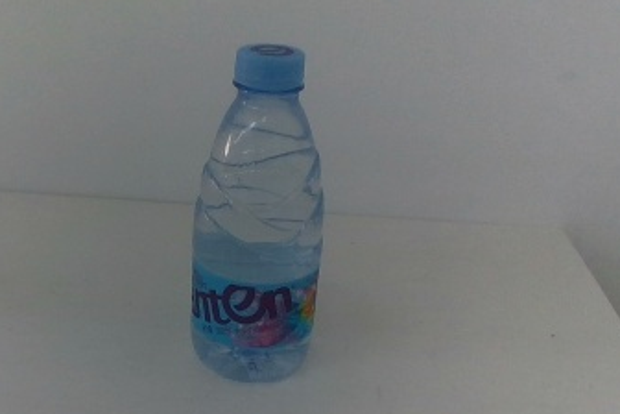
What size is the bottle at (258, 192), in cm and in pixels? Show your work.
Actual size ≈ 16.7 cm
Edge pixels: (252, 381), (264, 45)
Size in pixels = √((264 - 252)² + (381 - 45)²) = 336 px
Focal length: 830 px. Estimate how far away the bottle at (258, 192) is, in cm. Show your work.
Depth = focal length · actual size / size in pixels = 830 · 16.7 / 336 = 41.3 cm
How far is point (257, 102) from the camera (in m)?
0.384
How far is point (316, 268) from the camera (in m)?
0.422
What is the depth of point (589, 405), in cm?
43.5
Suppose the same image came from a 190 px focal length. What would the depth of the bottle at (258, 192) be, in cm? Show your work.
Depth = focal length · actual size / size in pixels = 190 · 16.7 / 336 = 9.4 cm
